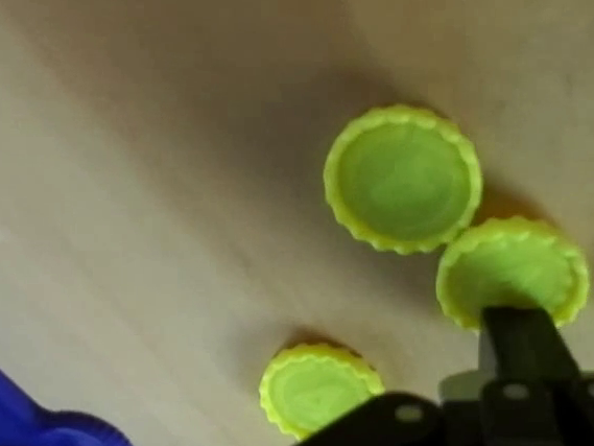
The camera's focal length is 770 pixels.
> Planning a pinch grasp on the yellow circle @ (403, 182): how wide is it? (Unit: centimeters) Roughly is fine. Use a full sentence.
The breadth of the yellow circle @ (403, 182) is about 3 centimeters.
